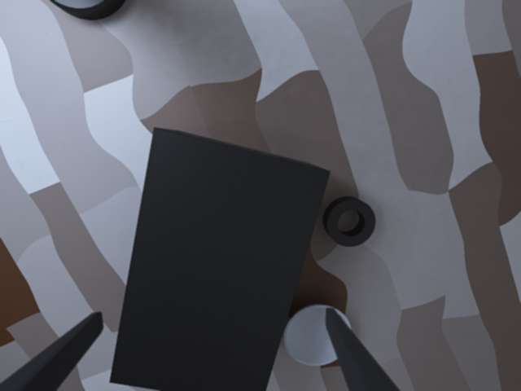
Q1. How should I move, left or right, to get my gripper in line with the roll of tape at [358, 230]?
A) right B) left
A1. A

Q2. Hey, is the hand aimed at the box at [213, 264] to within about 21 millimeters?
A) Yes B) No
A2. B

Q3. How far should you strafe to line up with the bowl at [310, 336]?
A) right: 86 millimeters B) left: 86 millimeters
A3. A

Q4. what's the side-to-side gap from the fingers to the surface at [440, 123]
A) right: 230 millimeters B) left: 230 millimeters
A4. A

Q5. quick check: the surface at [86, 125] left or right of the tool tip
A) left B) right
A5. A

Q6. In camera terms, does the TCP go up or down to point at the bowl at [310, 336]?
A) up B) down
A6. B

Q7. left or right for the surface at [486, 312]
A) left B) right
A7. B

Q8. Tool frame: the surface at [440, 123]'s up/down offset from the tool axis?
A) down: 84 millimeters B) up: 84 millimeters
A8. B

